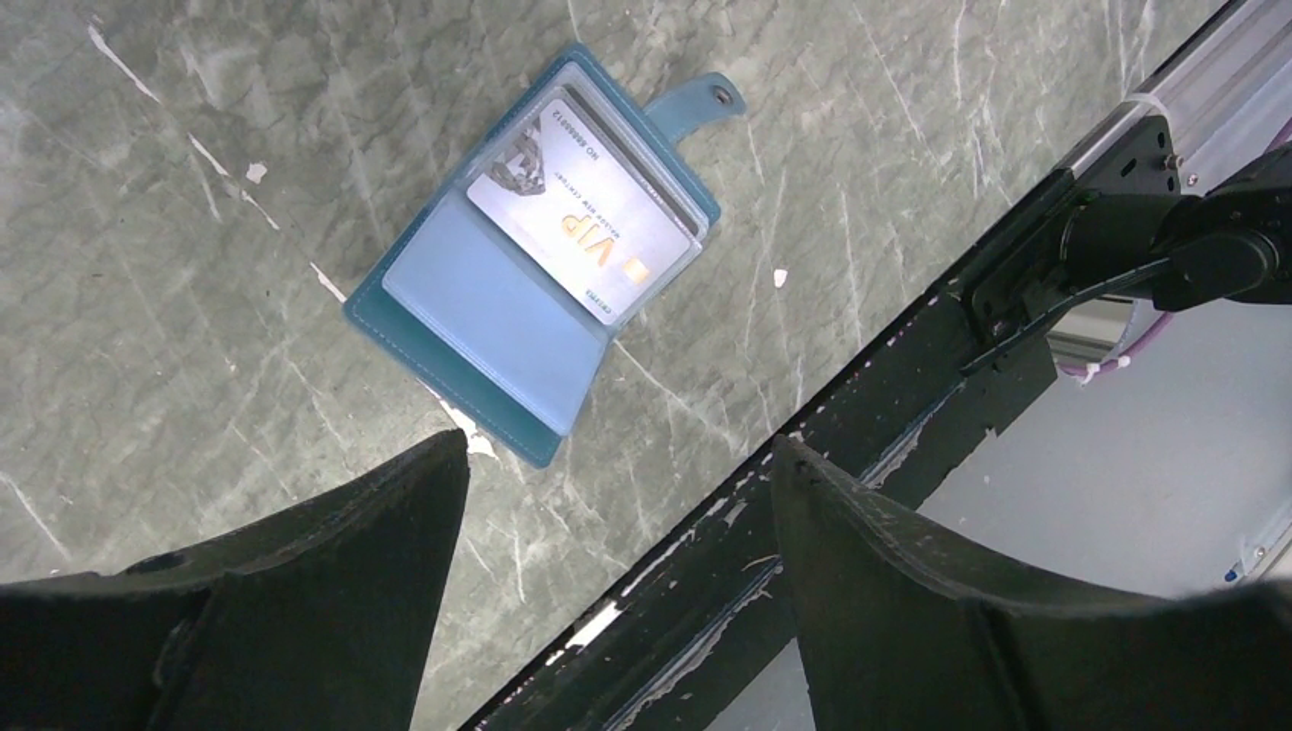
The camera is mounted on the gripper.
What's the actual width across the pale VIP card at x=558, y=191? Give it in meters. 0.05
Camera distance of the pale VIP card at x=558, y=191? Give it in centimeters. 27
